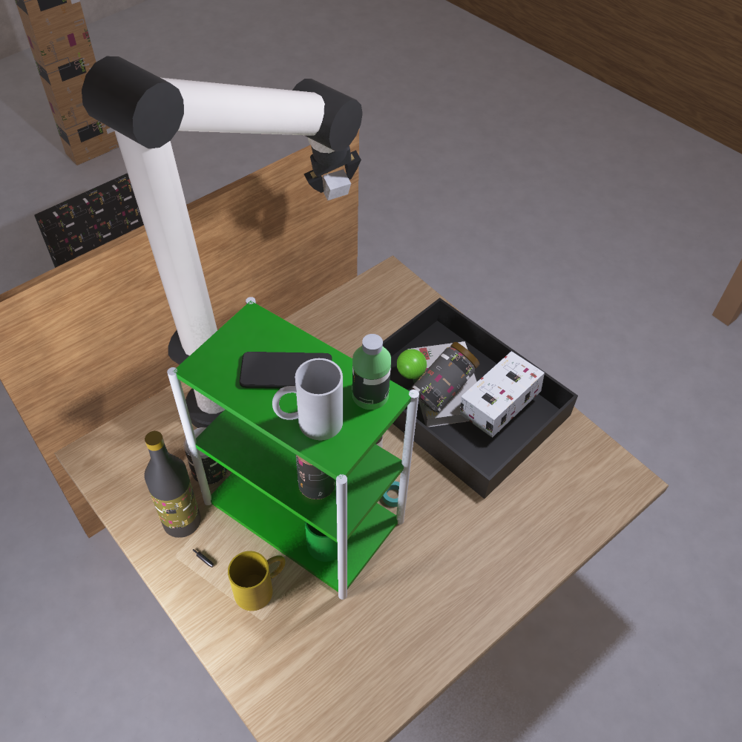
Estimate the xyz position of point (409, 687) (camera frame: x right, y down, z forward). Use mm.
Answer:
(69, 561, 1439)

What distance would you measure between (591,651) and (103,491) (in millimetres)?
1307

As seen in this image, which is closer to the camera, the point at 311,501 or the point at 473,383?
the point at 311,501

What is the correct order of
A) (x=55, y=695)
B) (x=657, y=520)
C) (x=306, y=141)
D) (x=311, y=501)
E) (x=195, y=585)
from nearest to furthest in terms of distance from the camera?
(x=311, y=501) < (x=195, y=585) < (x=55, y=695) < (x=657, y=520) < (x=306, y=141)

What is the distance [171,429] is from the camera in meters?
1.76

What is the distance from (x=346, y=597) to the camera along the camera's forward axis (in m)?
1.53

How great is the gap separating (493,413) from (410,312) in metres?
0.42

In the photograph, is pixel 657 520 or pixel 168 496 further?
pixel 657 520

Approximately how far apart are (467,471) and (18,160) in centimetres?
253.9

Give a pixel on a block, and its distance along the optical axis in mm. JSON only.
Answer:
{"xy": [335, 185], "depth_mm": 1708}

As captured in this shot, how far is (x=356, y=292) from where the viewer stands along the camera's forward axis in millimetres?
2024

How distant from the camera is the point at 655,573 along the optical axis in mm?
2260

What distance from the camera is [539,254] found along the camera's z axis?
3.03 m

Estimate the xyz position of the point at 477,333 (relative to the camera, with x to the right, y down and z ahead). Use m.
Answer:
(0.246, -0.087, 1.878)

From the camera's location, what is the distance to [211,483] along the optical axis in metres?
1.67

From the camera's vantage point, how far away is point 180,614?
1511mm

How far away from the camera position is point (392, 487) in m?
1.68

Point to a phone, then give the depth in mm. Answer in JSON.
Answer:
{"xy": [273, 368], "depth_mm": 1312}

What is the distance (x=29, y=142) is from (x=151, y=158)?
2.51 m
